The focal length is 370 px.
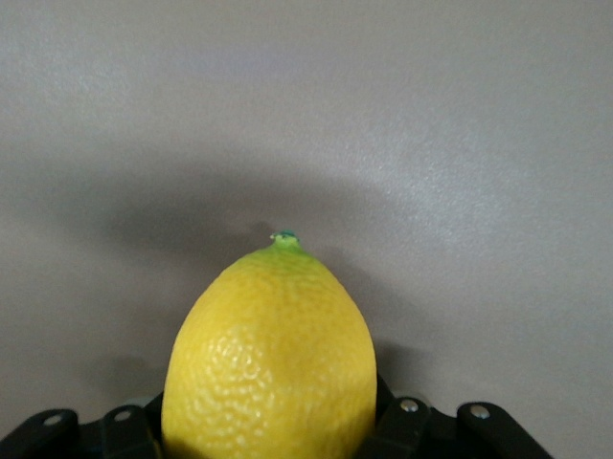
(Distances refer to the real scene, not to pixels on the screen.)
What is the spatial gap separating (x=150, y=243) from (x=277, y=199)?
5.4cm

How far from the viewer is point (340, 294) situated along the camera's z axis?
0.369 ft

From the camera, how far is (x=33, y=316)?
153 mm

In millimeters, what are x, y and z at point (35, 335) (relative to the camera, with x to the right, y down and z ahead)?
(-115, 44, 154)

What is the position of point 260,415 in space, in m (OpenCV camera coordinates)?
(-0.011, 0.043, 0.085)

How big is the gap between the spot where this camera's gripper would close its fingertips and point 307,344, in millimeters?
78

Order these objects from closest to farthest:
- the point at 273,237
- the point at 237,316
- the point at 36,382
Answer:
the point at 237,316
the point at 273,237
the point at 36,382

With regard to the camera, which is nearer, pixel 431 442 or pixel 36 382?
pixel 431 442

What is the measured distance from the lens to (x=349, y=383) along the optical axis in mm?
95

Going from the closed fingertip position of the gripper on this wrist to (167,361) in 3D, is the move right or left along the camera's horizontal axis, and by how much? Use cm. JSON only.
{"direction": "left", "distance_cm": 4.8}

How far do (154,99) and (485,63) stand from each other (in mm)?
127

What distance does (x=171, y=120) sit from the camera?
145mm

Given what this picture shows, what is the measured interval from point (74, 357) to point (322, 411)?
122 mm

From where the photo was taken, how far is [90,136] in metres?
0.146

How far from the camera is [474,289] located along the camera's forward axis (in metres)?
0.146

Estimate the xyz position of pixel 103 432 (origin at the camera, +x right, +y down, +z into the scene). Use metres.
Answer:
(-0.055, 0.054, 0.098)

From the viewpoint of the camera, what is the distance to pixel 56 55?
0.144m

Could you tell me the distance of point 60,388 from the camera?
0.156 metres

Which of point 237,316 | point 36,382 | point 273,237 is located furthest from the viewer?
point 36,382

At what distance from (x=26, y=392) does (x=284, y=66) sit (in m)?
0.173

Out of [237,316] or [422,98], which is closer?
[237,316]

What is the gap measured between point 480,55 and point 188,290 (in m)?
0.145

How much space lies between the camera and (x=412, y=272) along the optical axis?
0.146m

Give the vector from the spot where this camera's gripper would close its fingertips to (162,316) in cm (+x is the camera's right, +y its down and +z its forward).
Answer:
(-4.9, -2.4, -1.2)
